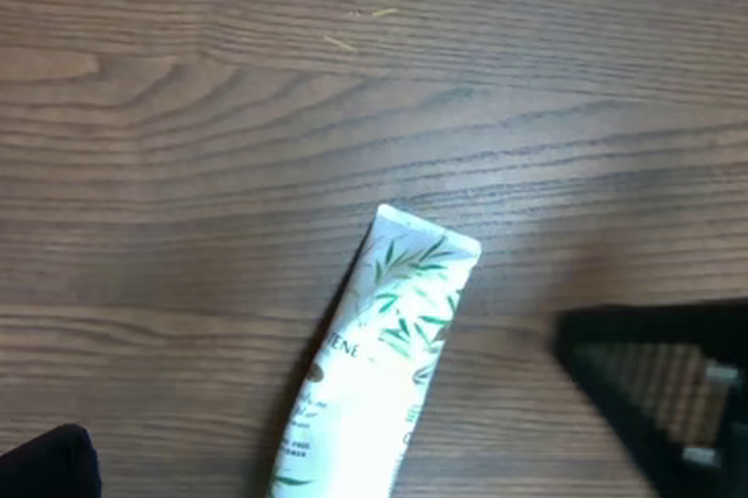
How far left/right must the TCP travel to sit in line with the tube at pixel (379, 356)?
left 28mm
How much further along its pointing direction must the tool tip go to reach the level of the tube at pixel (379, 356)?
169mm
